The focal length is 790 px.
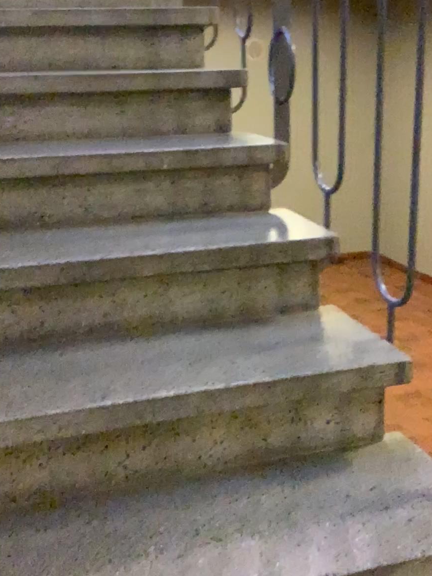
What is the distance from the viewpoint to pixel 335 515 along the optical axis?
124 cm

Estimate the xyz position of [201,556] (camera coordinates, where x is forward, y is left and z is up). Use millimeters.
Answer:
(1155, 20, -385)

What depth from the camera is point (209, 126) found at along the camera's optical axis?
2.07 metres

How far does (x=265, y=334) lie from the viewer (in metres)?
1.56

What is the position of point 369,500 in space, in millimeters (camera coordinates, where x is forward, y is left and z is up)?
(1280, -245, -340)

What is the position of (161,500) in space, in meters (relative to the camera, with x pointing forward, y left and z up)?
(1.31, 0.09, -0.35)

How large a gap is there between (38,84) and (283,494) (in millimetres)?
1227

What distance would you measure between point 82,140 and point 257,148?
456 mm

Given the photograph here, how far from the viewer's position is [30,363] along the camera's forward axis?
1442 mm

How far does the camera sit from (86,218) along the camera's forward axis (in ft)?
5.99

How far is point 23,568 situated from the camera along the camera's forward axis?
1.14 metres

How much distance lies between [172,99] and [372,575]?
53.2 inches

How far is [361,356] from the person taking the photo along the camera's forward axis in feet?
4.68

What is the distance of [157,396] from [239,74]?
110 cm

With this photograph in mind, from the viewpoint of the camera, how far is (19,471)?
130 centimetres

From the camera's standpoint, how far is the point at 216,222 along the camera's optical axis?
1793mm
